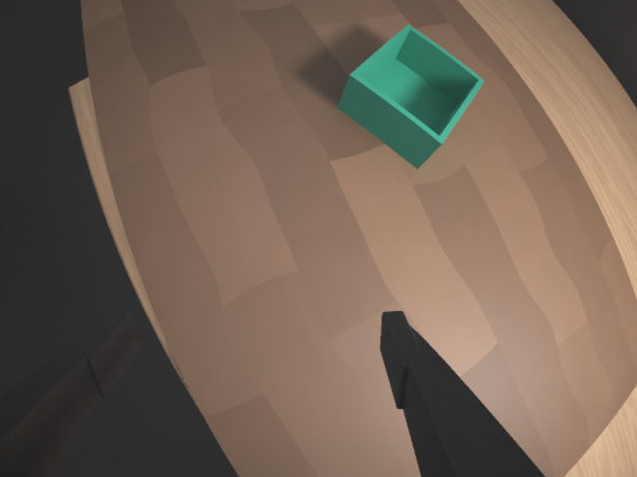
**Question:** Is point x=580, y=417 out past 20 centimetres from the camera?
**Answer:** Yes

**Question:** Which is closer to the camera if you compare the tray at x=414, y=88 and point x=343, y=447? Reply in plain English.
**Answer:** Point x=343, y=447 is closer.

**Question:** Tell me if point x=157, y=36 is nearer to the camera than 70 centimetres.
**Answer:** Yes

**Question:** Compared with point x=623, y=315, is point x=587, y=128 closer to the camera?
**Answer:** No

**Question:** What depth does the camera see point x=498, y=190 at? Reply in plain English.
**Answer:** That's 28.4 centimetres.

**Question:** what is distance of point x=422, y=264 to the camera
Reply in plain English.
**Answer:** Estimated at 25.4 centimetres.

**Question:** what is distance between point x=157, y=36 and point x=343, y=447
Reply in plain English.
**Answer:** Just about 37.2 centimetres.

